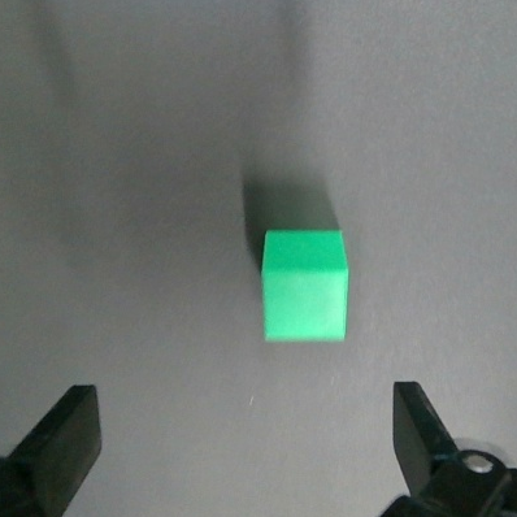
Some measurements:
### how much do we shift the wrist sideways to center the fingers on the green cube
[1] right by 2cm [2] left by 2cm
1

### In the camera on the hand, the green cube is how much up or down from the gripper center line?
[1] up by 3cm [2] down by 3cm
1

### how far ahead along the gripper direction is the green cube
[1] 7cm [2] 5cm
2

